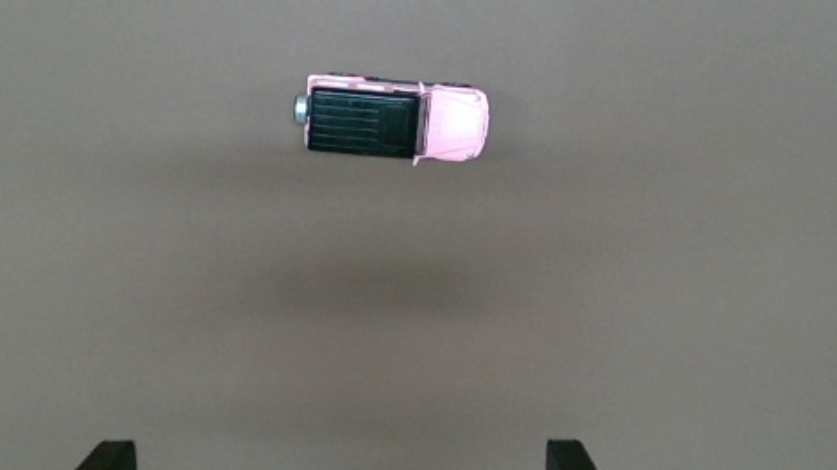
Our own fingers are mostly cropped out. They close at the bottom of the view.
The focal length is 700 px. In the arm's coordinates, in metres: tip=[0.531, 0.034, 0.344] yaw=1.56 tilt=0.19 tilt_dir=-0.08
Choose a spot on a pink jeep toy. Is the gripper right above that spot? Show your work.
Pink jeep toy: pixel (397, 122)
Going straight down, the gripper lands at: (375, 157)
Error right in the image ≈ 0.015 m
Error up in the image ≈ 0.024 m
Image right, in the arm's axes = (cos(yaw), sin(yaw)) = (cos(1.56), sin(1.56)) = (0.011, 1.000)
Image up, in the arm's axes = (-sin(yaw), cos(yaw)) = (-1.000, 0.011)
Move = error right · image right + error up · image up = 0.015 · (0.011, 1.000) + 0.024 · (-1.000, 0.011) = (-0.024, 0.015) m
Goal = tip + move = (0.531, 0.034) + (-0.024, 0.015) = (0.507, 0.049) m
Distance to move = √((-0.024)² + 0.015²) = 0.028 m
Lined up (within 0.02 m)? 0.028 ≥ 0.02, so no
